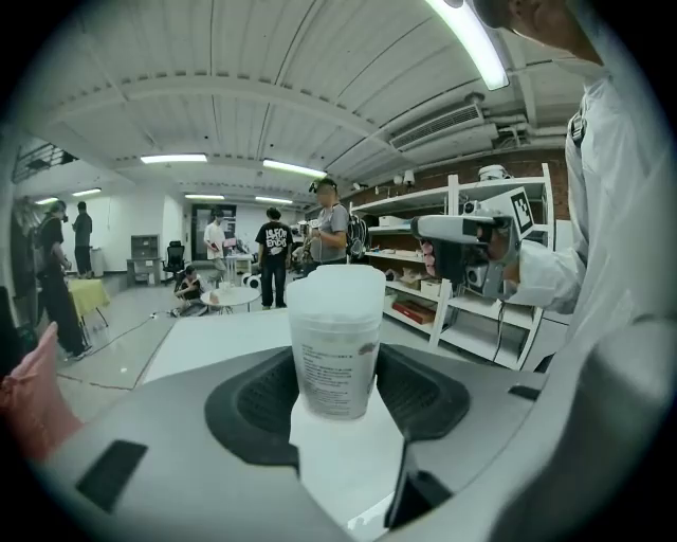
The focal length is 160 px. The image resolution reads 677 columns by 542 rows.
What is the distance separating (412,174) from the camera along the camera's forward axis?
217.1 cm

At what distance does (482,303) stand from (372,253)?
1.877m

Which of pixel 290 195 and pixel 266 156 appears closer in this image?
pixel 266 156

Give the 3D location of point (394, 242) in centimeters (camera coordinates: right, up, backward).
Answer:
(118.8, 51.3, -324.0)

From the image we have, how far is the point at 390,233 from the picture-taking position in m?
3.204

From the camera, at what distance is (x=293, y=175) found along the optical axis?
409.9 cm

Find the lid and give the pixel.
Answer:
[336, 289]

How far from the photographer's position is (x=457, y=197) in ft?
5.141

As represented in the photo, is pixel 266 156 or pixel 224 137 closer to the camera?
pixel 224 137

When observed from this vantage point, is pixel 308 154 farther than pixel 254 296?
Yes

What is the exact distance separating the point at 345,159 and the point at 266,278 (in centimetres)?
298.8

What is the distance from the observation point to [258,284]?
336.0 centimetres

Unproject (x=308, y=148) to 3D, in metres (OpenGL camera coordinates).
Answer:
(-0.580, 2.393, -2.788)

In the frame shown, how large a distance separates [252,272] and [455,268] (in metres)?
4.173

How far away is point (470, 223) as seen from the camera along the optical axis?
5.79 inches

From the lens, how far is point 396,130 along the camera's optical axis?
81.03 inches

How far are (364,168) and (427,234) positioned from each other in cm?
421.0

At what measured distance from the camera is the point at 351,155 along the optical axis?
2.975 m
